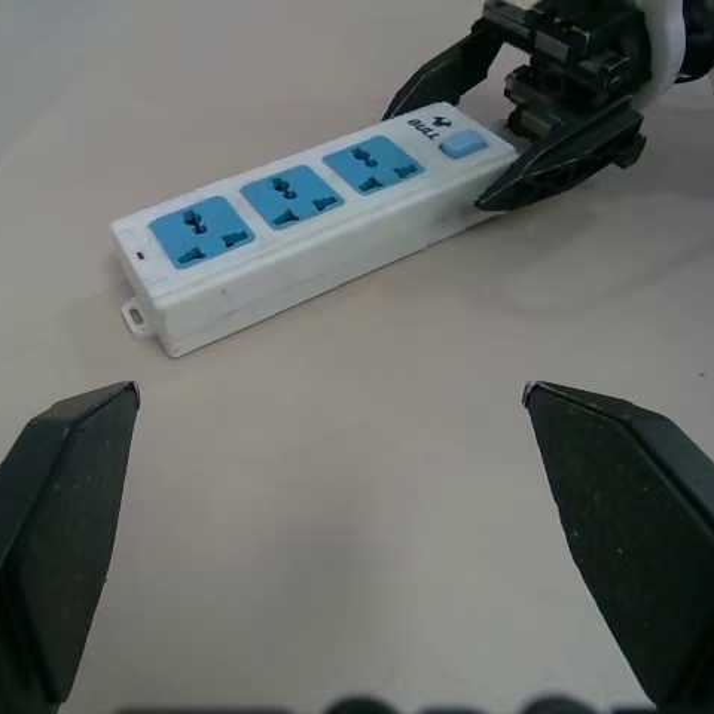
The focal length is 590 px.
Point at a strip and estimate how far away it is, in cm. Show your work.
Location: (305, 225)
Opposite edges: (135, 293), (508, 144)
Size in pixels = √((508 - 135)² + (293 - 144)²) = 402 px
Actual size ≈ 16.9 cm
Distance = focal length · actual size / size in pixels = 590 · 16.9 / 402 = 24.8 cm
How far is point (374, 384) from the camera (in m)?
0.223
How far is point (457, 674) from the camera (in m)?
0.155
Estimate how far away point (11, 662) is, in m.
0.064
